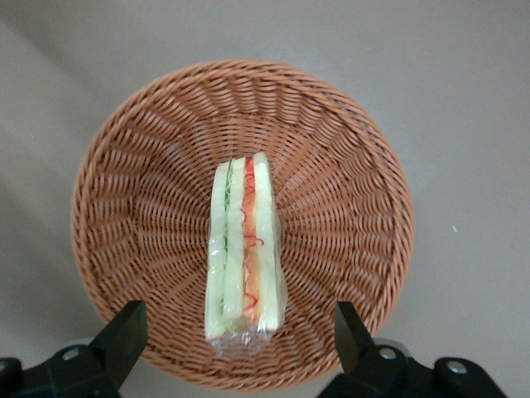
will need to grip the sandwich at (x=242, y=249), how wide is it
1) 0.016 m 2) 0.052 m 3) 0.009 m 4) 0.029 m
2
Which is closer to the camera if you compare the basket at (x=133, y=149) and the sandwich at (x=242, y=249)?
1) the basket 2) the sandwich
2
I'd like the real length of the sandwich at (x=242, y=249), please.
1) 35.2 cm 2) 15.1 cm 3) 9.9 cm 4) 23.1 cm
2
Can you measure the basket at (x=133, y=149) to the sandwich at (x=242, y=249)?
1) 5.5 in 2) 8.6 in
1
